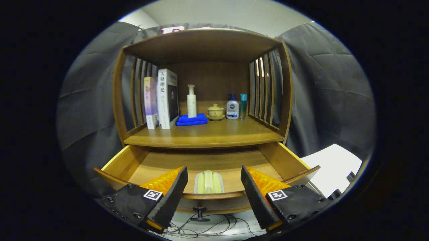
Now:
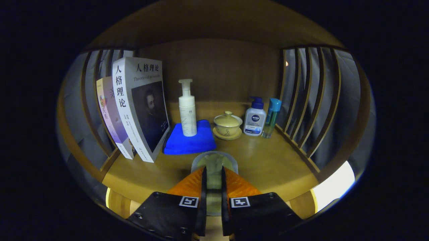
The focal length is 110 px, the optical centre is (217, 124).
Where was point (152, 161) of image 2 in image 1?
[168, 128]
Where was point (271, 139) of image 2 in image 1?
[245, 120]
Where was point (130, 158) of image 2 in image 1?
[152, 128]
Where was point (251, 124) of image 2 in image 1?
[230, 111]
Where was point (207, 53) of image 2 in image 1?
[202, 71]
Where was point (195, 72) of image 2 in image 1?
[196, 82]
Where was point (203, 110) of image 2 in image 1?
[201, 107]
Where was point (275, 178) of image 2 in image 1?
[244, 131]
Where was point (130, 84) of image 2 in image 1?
[167, 82]
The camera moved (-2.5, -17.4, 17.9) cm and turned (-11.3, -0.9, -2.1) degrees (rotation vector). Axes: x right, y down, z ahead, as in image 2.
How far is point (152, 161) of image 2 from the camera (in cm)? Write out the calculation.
Same point in image 1: (168, 128)
Lens distortion: too large to triangulate
Estimated depth ≈ 21.4 cm
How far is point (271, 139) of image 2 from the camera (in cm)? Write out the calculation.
Same point in image 1: (245, 120)
Lens distortion: too large to triangulate
Estimated depth ≈ 31.9 cm
